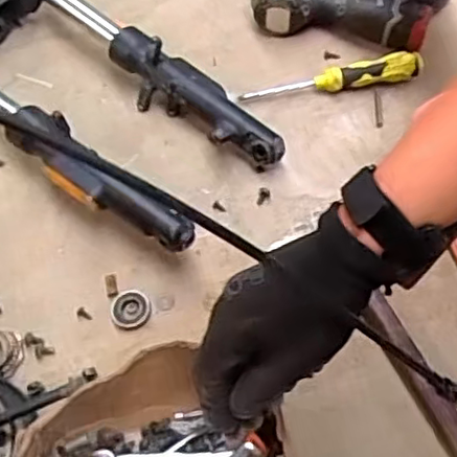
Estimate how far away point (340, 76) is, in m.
0.712
